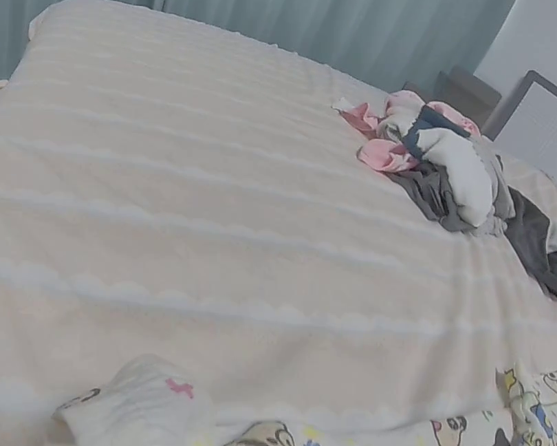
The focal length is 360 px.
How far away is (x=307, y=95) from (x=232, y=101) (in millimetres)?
278

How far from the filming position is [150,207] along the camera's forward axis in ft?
0.88

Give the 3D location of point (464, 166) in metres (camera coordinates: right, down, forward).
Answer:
(0.284, -0.085, 0.548)

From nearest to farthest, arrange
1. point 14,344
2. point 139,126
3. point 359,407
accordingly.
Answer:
point 14,344, point 359,407, point 139,126

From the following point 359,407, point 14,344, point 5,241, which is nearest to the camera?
point 14,344

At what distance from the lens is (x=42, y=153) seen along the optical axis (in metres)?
0.26

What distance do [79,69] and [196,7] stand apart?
97.5 cm

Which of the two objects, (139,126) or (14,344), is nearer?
(14,344)

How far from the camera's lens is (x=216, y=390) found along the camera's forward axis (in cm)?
18.1

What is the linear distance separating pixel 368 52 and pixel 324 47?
9.82 inches

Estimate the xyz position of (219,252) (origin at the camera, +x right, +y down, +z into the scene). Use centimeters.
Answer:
(-4.3, 2.2, 26.8)

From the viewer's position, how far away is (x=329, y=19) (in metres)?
1.48

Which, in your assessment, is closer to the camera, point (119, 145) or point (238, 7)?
point (119, 145)

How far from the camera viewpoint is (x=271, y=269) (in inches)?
11.11

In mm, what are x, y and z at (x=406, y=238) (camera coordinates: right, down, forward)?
(155, 16, 446)

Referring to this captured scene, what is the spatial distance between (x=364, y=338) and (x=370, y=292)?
2.29 inches

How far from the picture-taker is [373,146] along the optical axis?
0.61m

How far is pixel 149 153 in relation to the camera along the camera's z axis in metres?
0.33

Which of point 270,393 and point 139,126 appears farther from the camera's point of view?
point 139,126

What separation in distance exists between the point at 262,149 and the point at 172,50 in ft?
1.19

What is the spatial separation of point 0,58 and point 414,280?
4.818ft

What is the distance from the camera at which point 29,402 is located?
0.12 meters

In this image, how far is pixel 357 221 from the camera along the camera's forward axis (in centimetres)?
41.4
